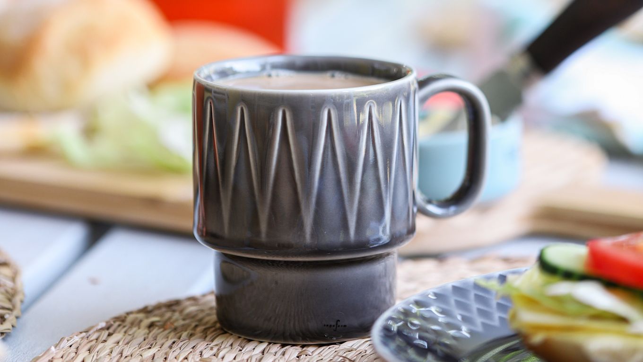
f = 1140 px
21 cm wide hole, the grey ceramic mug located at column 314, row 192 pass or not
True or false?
true
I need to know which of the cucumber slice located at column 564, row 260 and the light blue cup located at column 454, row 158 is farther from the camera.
the light blue cup
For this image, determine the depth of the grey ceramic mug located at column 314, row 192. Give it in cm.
41.7 cm
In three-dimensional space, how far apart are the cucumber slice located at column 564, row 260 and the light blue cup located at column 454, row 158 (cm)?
22.0 cm
